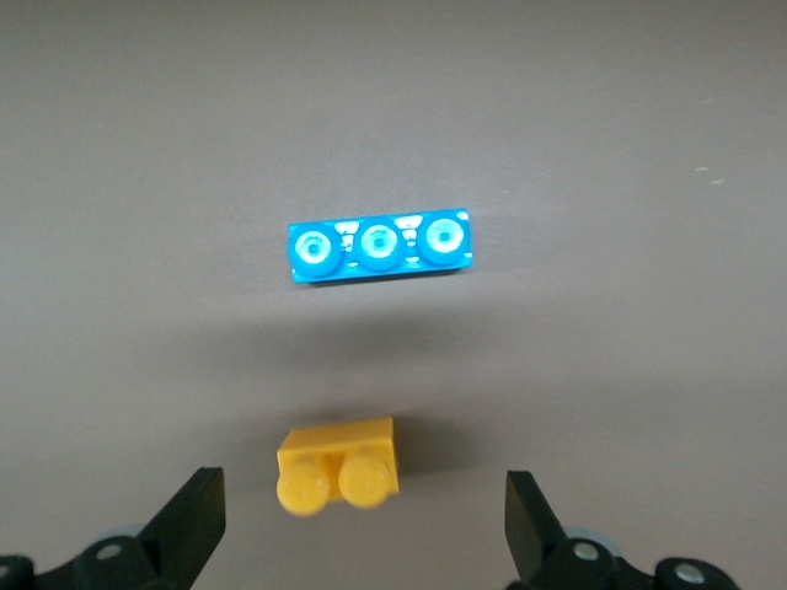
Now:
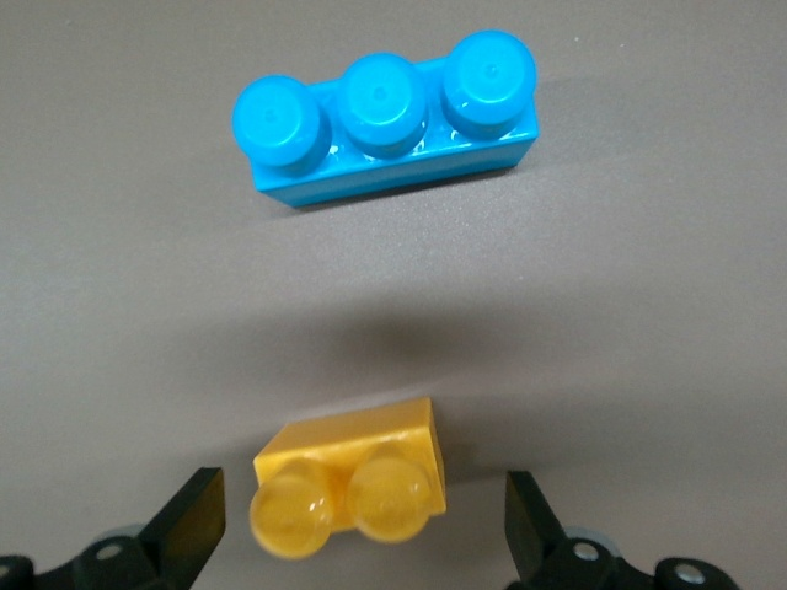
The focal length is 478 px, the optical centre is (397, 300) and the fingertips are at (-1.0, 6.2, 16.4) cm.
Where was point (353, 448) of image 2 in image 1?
[343, 448]
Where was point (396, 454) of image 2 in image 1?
[370, 453]
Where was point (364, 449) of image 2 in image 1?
[351, 449]
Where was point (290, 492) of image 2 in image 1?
[303, 474]
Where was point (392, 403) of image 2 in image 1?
[369, 420]
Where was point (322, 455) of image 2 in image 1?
[323, 451]
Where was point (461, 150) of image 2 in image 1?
[425, 270]
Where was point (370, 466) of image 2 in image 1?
[353, 460]
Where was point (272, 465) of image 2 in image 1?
[289, 456]
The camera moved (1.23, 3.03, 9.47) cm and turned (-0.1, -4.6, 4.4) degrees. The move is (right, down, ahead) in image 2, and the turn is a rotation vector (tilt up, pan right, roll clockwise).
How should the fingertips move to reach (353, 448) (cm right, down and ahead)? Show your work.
Same point in image 1: (343, 448)
Lens distortion: small
Corrected for the turn = (343, 448) rotated by (0.1, 4.6, -4.4) degrees = (393, 449)
Parallax in x = 393 - 353 = 40 px
Pixels from centre = 393 - 397 = -4 px
Depth = (focal length × move right - pixels from centre × move ahead) / parallax = (478 × 1.23 - (-4) × 9.47) / 40 = (587.94 - (-37.88)) / 40 = 625.82 / 40 = 15.6 cm
Right of the camera = (x - centre x) × depth / focal length = (353 - 397) × 15.6 / 478 = -1.4 cm
Down from the camera = (y - centre y) × depth / focal length = (448 - 300) × 15.6 / 478 = 4.8 cm
From the fingertips = (right, down, depth) - fingertips = (-1.4, 4.8, 15.6) - (-1.0, 6.2, 16.4) = (-0.4, -1.4, -0.8) cm
Between the fingers? maybe
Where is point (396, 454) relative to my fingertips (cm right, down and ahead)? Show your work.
Same point in image 1: (370, 453)
Lens distortion: small
Corrected for the turn = (370, 453) rotated by (0.1, 4.6, -4.4) degrees = (420, 452)
Parallax in x = 420 - 396 = 24 px
Pixels from centre = 420 - 397 = 23 px
Depth = (focal length × move right - pixels from centre × move ahead) / parallax = (478 × 1.23 - 23 × 9.47) / 24 = (587.94 - 217.81) / 24 = 370.13 / 24 = 15.4 cm
Right of the camera = (x - centre x) × depth / focal length = (396 - 397) × 15.4 / 478 = 0.0 cm
Down from the camera = (y - centre y) × depth / focal length = (454 - 300) × 15.4 / 478 = 5.0 cm
From the fingertips = (right, down, depth) - fingertips = (0.0, 5.0, 15.4) - (-1.0, 6.2, 16.4) = (1.0, -1.2, -1.0) cm
Between the fingers? maybe
